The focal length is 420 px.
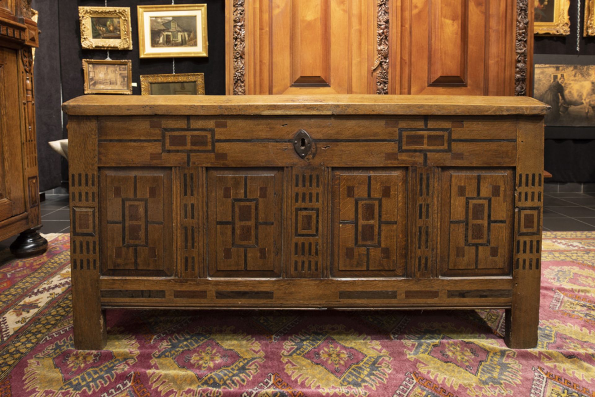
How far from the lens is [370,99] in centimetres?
159

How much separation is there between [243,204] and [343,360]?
0.69m

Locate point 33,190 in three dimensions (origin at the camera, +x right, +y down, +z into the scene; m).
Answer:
(-1.80, -0.06, 2.84)

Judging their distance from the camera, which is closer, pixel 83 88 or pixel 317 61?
pixel 317 61

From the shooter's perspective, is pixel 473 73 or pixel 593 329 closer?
pixel 593 329

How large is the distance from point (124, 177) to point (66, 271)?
4.40 ft

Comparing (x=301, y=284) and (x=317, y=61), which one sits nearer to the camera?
(x=301, y=284)

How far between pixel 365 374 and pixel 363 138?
84 cm

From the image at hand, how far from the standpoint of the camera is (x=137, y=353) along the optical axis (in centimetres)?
158

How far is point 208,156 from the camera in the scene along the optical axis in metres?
1.56

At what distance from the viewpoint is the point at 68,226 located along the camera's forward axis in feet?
12.5

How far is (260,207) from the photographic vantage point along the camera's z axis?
1593 millimetres

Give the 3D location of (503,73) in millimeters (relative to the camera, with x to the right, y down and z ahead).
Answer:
(1583, -959, 3201)

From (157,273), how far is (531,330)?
1.46 m

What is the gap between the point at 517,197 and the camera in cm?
156

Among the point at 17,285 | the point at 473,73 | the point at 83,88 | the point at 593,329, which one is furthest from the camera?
the point at 83,88

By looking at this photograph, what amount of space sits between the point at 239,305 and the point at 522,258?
109 centimetres

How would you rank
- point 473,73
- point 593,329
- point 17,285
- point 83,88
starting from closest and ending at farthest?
point 593,329 → point 17,285 → point 473,73 → point 83,88

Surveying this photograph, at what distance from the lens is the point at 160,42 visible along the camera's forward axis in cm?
477

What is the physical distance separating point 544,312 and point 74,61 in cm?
540

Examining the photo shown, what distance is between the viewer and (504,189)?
1577 millimetres

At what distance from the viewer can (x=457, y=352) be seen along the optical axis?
1602mm

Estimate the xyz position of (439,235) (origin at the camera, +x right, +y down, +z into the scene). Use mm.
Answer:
(544, 140, 1596)
